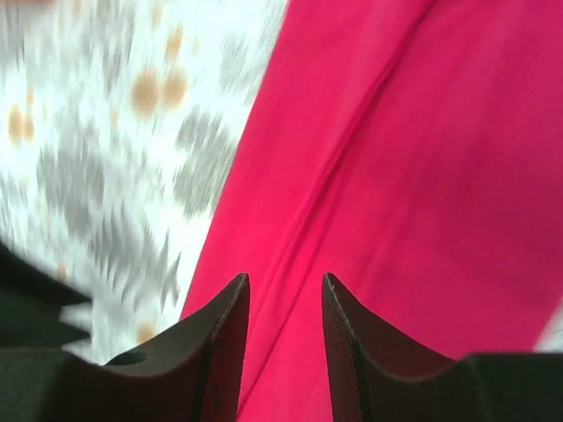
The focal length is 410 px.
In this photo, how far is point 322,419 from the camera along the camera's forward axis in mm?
274

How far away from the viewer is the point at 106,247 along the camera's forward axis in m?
0.433

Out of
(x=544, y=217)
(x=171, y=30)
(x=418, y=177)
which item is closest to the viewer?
(x=544, y=217)

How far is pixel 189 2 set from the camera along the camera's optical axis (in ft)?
1.139

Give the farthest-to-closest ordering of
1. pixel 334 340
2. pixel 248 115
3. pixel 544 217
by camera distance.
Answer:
pixel 248 115 → pixel 544 217 → pixel 334 340

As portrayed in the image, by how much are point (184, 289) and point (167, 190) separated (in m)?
0.089

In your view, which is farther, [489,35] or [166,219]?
[166,219]

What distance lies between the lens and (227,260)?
12.73 inches

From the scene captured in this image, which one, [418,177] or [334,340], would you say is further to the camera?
[418,177]

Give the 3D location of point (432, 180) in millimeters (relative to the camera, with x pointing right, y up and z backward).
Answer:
(83, 17, -227)

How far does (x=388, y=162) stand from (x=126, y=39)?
295 millimetres

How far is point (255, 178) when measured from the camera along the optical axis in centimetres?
30.0

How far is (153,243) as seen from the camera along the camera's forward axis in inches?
15.15

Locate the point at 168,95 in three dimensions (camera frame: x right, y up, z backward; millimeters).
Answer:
(-98, 101, -366)

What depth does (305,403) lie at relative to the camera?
0.286m

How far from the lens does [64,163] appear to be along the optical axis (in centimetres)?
47.7

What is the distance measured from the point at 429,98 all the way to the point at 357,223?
82 mm

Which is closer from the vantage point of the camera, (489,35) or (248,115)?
(489,35)

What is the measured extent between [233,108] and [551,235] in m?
0.228

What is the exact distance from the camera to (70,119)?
0.466 m

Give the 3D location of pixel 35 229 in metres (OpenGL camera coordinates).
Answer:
(-0.315, -0.024, -0.529)

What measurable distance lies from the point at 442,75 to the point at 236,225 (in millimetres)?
174

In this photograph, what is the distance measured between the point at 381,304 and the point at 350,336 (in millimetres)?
169
